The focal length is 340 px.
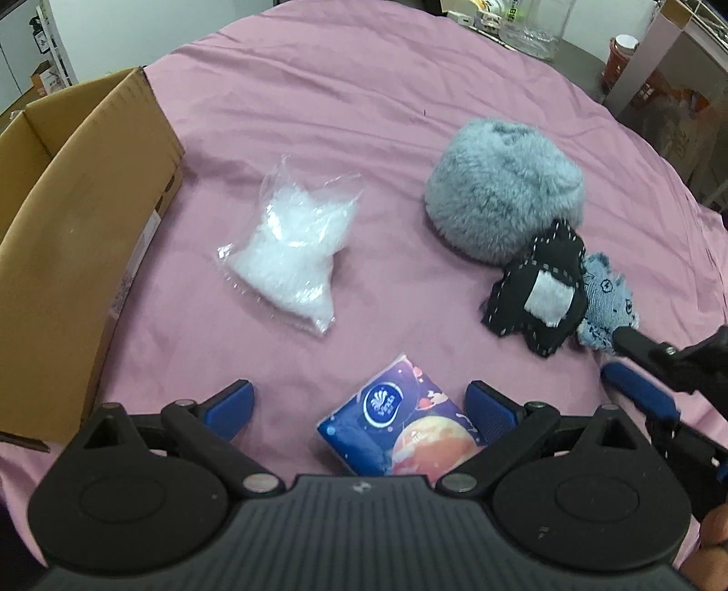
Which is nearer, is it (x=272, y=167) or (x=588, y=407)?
(x=588, y=407)

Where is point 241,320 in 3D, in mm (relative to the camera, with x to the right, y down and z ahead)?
(-61, 8, 166)

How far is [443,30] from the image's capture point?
33.7 centimetres

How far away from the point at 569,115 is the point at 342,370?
35.9 centimetres

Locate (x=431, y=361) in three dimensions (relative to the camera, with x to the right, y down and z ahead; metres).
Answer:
(0.035, 0.028, 0.161)

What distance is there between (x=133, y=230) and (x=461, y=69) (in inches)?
13.82

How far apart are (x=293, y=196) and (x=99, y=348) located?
0.132m

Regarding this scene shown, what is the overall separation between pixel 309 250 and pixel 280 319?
0.040 m

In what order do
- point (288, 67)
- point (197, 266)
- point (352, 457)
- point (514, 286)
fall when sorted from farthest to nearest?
point (288, 67) → point (197, 266) → point (514, 286) → point (352, 457)

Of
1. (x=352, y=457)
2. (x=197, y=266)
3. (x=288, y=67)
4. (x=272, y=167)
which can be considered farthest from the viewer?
(x=288, y=67)

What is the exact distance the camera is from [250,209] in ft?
0.647

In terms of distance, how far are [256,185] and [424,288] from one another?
126 mm

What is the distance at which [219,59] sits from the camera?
0.283 m

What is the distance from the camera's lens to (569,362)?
0.164 m

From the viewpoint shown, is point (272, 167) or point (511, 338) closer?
point (511, 338)

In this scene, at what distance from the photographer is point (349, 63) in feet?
0.916

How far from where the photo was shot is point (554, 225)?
145mm

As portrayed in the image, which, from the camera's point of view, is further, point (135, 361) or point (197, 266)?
point (197, 266)

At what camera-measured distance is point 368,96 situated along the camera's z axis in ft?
0.834

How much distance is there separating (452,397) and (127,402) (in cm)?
16.8

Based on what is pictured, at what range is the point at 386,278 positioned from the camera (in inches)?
7.02

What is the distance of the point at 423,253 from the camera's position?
186 mm

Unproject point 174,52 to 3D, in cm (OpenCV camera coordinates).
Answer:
(-24.5, -33.2, 30.3)
